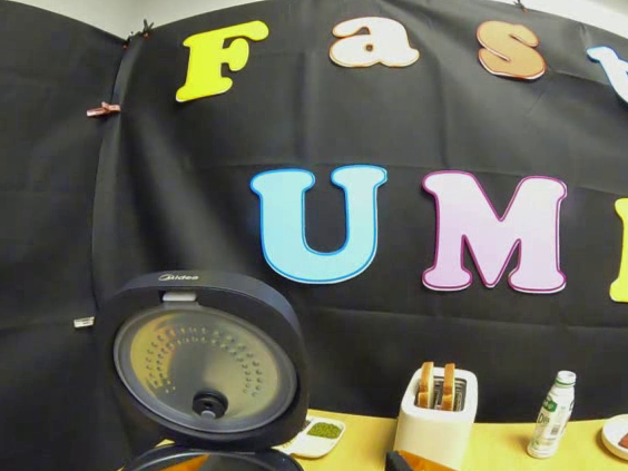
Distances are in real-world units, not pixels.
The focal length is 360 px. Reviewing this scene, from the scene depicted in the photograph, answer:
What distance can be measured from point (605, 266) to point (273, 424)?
2.715 ft

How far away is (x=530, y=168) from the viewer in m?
0.723

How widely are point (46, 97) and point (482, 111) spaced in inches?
45.05

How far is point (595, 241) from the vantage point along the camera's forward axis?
26.02 inches

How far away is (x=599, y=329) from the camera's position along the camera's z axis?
633 mm

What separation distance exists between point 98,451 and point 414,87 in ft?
4.804

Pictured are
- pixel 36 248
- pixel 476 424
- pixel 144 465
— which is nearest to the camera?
pixel 144 465

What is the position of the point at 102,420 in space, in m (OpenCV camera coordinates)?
(-0.649, 0.608, 0.802)

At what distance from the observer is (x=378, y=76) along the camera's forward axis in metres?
0.830

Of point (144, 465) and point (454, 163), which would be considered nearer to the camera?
point (144, 465)

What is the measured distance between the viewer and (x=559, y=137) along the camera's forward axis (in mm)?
703

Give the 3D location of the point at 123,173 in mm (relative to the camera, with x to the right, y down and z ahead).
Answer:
(-567, -237, 958)

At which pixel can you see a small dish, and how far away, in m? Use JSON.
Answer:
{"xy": [317, 434], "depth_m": 0.641}

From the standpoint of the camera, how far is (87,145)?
892 mm

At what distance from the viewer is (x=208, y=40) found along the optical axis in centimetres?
93.8

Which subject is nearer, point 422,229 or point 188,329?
point 188,329

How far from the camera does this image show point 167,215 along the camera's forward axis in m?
0.912

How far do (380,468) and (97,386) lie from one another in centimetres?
84.1
